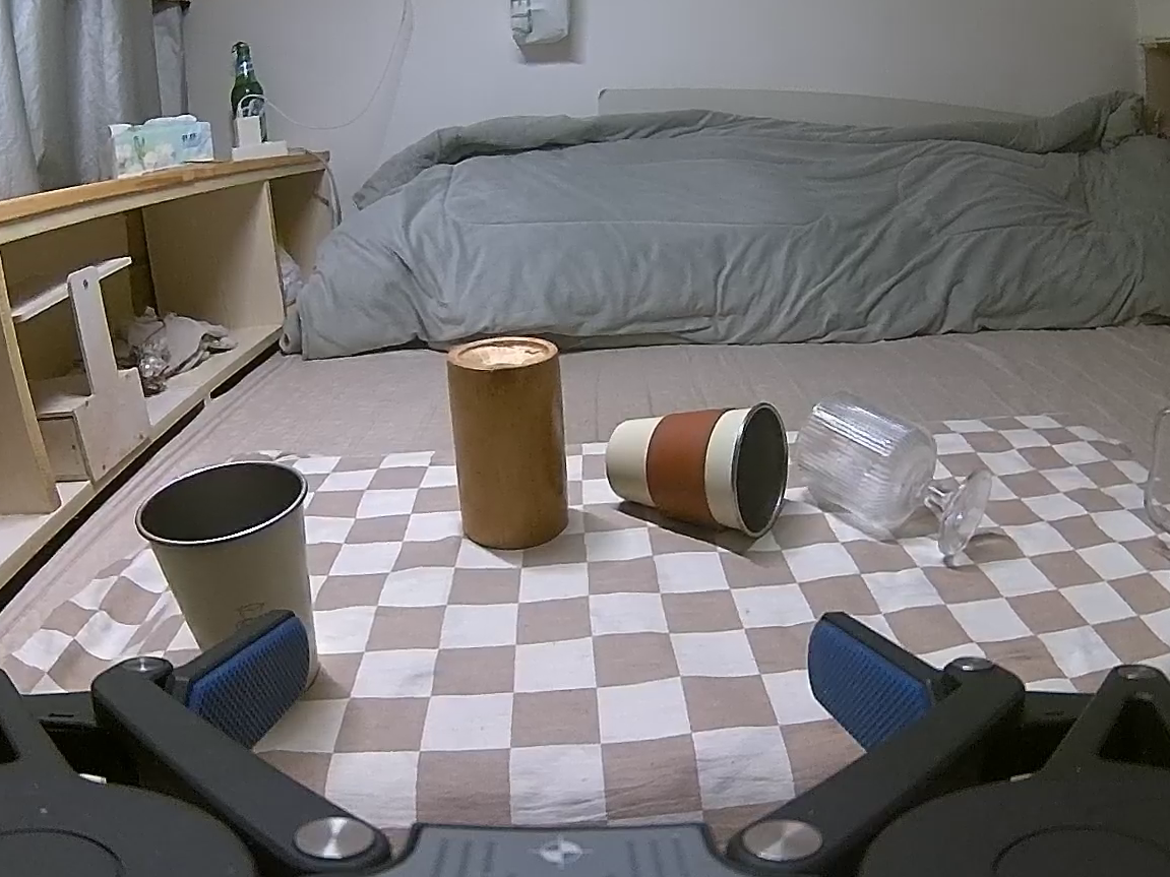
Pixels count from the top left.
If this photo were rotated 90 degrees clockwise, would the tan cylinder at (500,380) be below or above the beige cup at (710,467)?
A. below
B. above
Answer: B
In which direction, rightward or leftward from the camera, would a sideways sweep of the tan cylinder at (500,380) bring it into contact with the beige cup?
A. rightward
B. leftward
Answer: A
